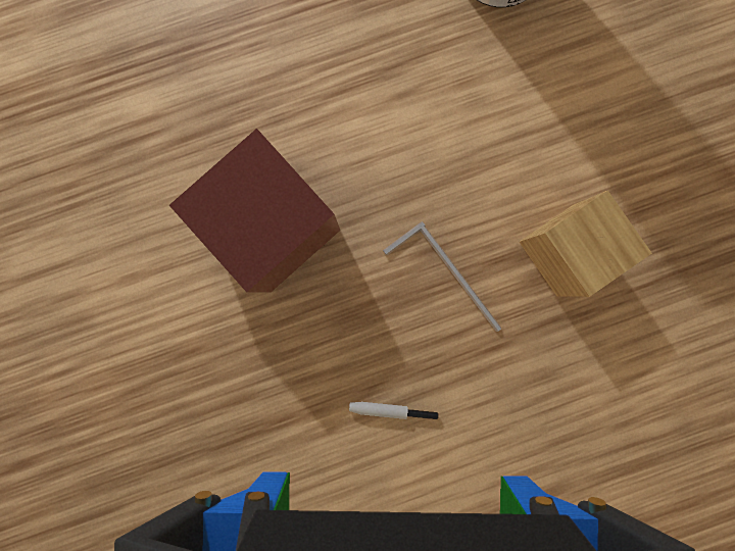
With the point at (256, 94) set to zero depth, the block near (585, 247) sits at -4.1 cm.
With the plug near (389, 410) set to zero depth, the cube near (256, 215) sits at -4.4 cm.
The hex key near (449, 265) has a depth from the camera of 26.2 cm.
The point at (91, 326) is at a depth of 26.3 cm.
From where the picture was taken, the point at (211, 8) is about 27.1 cm away.
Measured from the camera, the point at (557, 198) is 26.8 cm away.
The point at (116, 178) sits 26.6 cm from the camera.
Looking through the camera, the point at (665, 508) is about 26.1 cm away.
